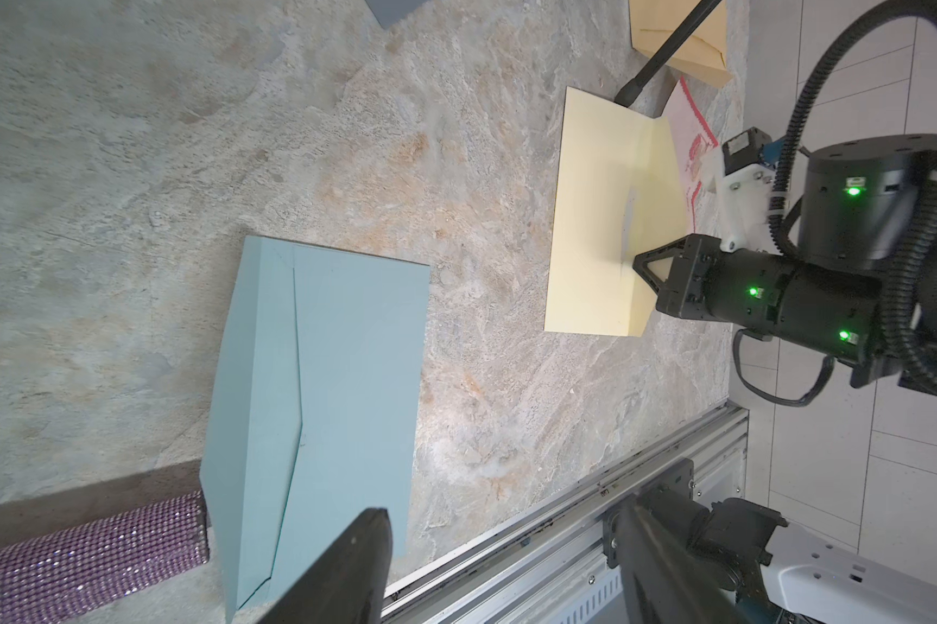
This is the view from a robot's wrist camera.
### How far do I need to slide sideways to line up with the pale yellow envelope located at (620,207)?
right: 5.1 in

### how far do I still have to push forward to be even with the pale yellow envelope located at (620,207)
roughly 13.9 in

